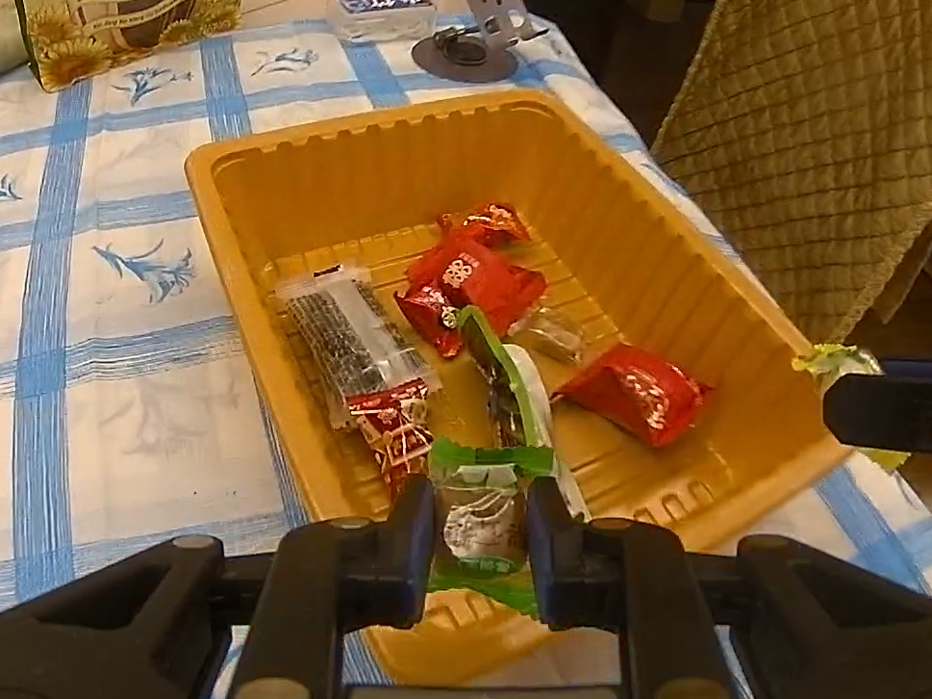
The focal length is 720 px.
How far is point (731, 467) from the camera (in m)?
0.320
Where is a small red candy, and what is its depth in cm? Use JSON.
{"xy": [633, 387], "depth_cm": 31.0}
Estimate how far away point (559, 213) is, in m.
0.407
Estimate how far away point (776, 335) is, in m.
0.299
